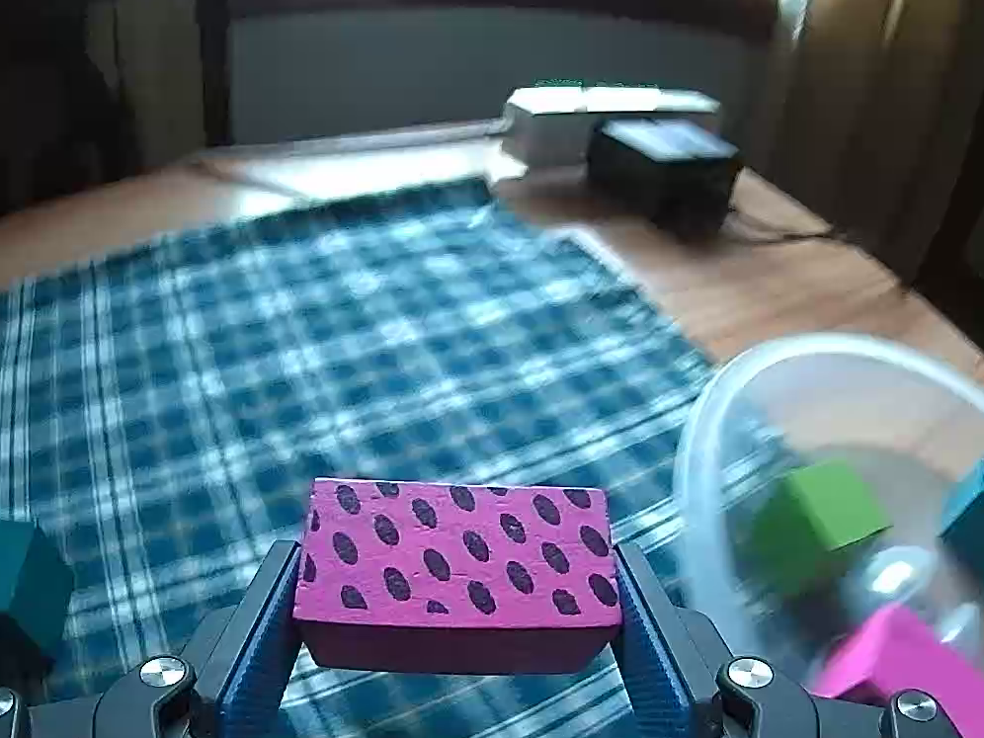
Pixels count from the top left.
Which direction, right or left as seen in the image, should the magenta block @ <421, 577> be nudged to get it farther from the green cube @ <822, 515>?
left

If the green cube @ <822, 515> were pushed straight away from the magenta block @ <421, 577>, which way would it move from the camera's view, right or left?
right

